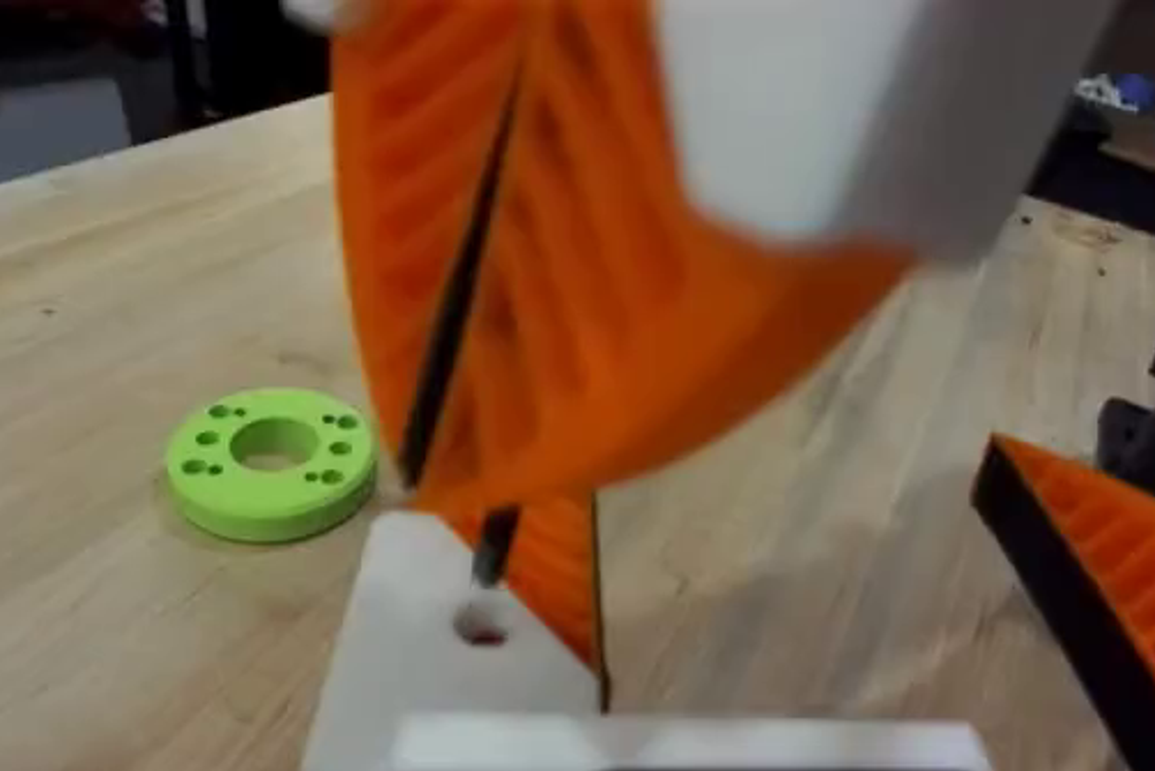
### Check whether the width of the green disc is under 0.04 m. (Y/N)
N

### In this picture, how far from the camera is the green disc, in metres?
about 0.394 m

